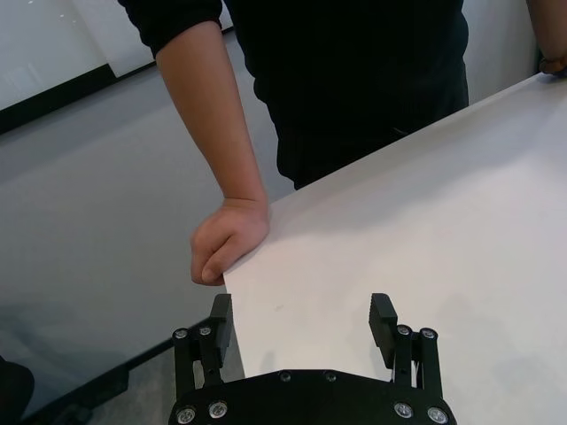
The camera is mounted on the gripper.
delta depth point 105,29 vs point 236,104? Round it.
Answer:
67 cm.
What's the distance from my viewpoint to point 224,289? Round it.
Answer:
158 cm.
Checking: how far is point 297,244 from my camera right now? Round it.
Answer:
38 cm.
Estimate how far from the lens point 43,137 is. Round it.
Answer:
114 cm.
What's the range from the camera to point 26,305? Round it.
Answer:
135 cm.
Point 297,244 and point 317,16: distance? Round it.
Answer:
28 cm.
